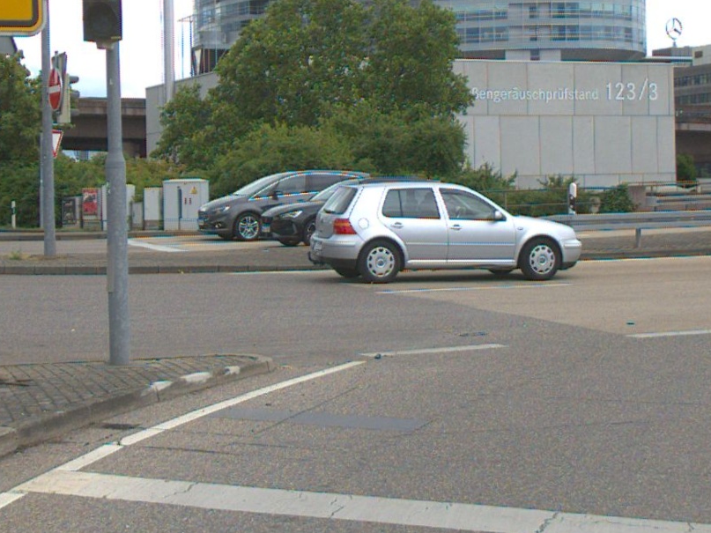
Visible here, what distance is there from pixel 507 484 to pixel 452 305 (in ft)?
33.8

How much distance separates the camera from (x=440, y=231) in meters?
21.1

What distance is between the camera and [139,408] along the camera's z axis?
9.31 metres

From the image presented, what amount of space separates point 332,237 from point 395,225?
96 centimetres

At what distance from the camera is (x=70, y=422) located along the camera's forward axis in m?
8.35

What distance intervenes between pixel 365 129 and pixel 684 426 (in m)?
45.4

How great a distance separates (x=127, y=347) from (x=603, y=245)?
1667 centimetres

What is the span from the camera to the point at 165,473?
7363mm

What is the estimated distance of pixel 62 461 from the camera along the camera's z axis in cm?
761

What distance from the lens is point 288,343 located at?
13.8m

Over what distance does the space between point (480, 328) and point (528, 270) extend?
6.59 meters

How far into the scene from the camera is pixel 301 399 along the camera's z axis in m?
9.98

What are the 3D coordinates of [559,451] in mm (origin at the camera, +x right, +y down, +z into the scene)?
(1142, 990, 8142)

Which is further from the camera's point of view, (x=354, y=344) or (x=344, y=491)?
(x=354, y=344)

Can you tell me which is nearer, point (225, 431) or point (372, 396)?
point (225, 431)

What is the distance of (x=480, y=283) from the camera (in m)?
20.9

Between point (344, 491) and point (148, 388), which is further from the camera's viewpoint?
point (148, 388)

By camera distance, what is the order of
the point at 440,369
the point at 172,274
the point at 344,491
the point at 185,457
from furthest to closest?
1. the point at 172,274
2. the point at 440,369
3. the point at 185,457
4. the point at 344,491

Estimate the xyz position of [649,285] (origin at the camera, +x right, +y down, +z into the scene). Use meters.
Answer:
(4.15, 0.24, 20.42)

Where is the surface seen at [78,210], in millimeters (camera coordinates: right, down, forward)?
(-10264, -1962, 52288)

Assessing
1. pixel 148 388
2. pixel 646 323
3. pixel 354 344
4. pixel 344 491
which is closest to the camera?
pixel 344 491

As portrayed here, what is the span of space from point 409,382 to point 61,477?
168 inches

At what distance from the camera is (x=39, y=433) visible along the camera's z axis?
314 inches
